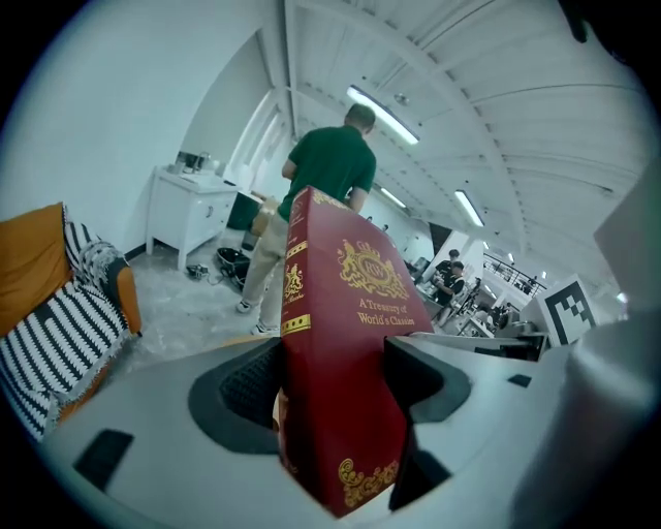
Looking through the camera, the point at (335, 358) is about 7 cm away.
Looking through the camera, the point at (354, 272) is about 11 cm away.
Looking through the camera, the point at (405, 248) is about 548 cm away.
Looking through the camera, the point at (436, 191) is about 345 cm away.
Looking through the camera, the point at (233, 216) is about 224 cm away.
Looking through the camera, the point at (248, 265) is about 155 cm away.
In this image, the depth of the point at (284, 216) is roughly 89 cm.
Taking depth into account, the point at (284, 216) and the point at (436, 191) are 428 cm apart.
